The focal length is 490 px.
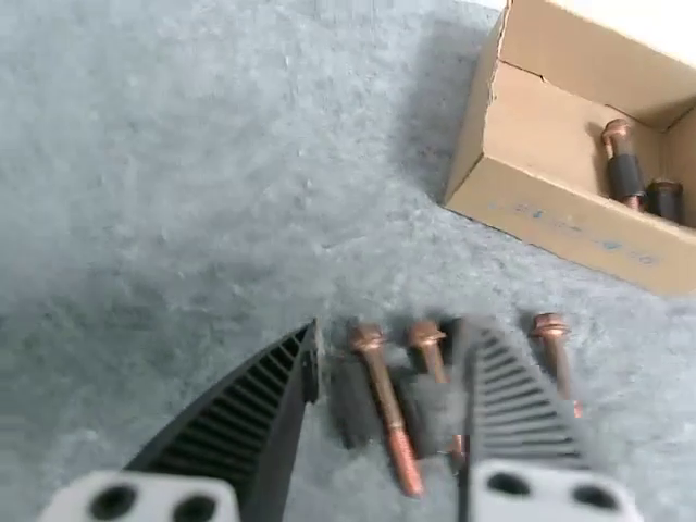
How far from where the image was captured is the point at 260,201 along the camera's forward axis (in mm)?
254

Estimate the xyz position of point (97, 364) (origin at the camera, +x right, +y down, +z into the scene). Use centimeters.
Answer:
(-10.2, 4.2, 20.0)

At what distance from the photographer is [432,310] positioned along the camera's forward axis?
24.8 centimetres

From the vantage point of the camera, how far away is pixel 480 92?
0.951 ft

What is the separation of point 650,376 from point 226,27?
315 millimetres

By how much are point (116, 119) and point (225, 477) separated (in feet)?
0.747

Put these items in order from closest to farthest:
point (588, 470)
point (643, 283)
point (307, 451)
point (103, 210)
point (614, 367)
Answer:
point (588, 470)
point (307, 451)
point (103, 210)
point (614, 367)
point (643, 283)

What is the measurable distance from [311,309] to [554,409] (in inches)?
6.04

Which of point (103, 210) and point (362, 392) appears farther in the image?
point (103, 210)

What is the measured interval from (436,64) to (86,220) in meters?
0.241

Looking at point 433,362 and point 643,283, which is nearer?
point 433,362

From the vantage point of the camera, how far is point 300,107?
29.0 centimetres

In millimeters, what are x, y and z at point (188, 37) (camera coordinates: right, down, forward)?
(-95, -133, 293)

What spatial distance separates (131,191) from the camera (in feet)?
0.783

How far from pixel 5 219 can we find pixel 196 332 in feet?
0.327

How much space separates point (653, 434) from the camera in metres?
0.244

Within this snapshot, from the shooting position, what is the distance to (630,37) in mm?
313

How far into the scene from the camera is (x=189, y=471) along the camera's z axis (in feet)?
0.275

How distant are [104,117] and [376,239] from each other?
154 millimetres

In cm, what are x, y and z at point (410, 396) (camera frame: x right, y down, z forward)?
(2.7, 5.9, 21.2)

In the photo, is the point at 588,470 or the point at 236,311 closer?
the point at 588,470

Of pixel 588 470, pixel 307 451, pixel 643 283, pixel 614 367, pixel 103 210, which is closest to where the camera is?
pixel 588 470

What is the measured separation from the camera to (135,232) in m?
0.229
